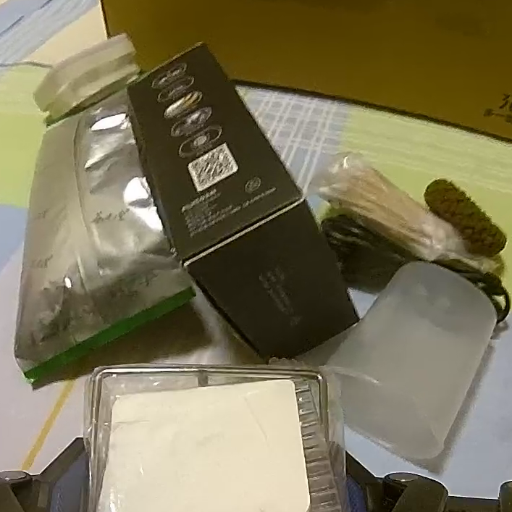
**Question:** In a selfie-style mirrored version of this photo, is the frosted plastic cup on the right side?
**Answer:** no

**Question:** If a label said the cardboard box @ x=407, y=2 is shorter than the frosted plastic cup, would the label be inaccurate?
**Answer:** yes

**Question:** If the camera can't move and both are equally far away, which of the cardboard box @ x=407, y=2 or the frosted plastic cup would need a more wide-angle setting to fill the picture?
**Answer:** the cardboard box

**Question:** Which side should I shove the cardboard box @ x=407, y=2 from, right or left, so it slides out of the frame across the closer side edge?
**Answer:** left

